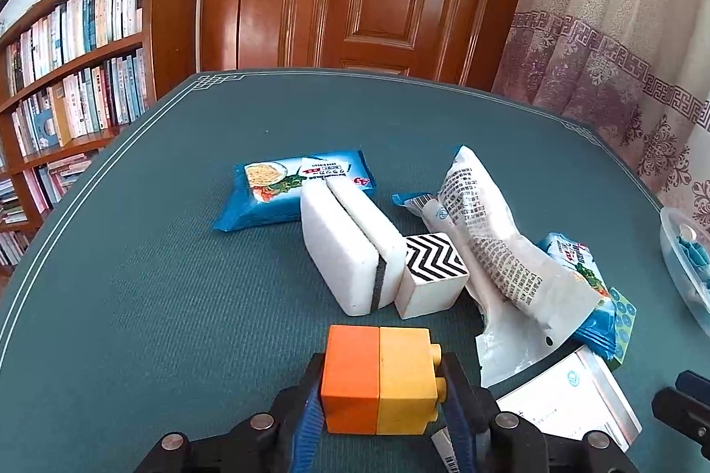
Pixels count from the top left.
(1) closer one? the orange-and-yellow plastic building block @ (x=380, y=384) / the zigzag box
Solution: orange-and-yellow plastic building block
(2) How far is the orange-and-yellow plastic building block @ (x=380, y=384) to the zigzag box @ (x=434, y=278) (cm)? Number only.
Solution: 5.9
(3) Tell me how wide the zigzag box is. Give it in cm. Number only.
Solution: 3.2
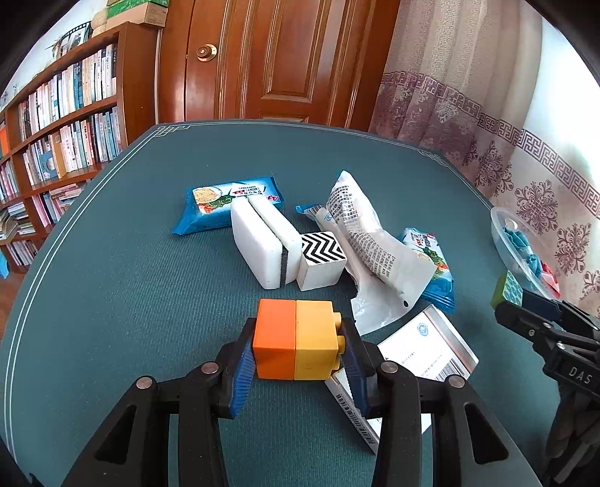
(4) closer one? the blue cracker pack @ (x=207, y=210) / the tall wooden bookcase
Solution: blue cracker pack
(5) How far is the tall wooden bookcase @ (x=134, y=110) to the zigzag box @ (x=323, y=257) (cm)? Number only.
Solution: 80.6
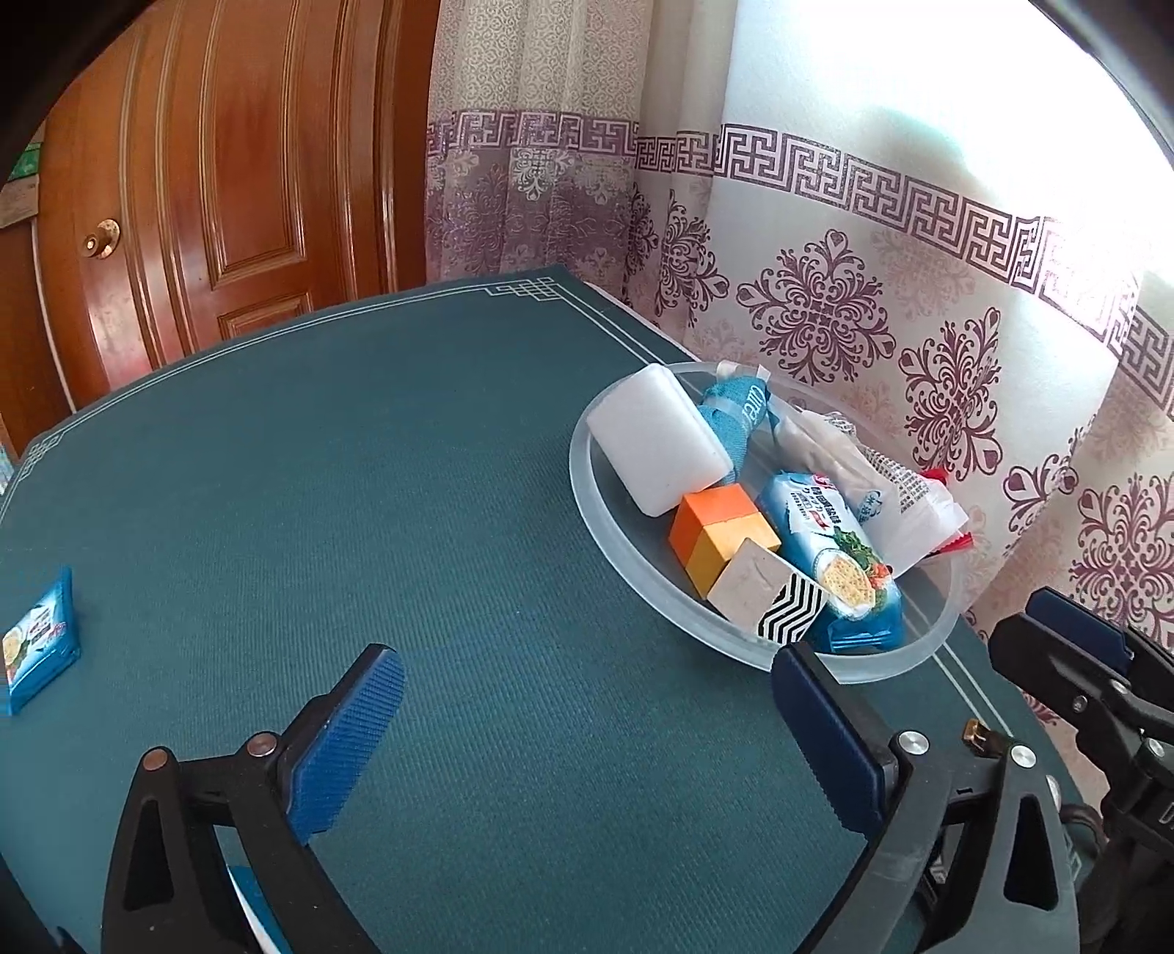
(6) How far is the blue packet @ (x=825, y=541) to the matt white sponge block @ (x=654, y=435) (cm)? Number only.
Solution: 8.9
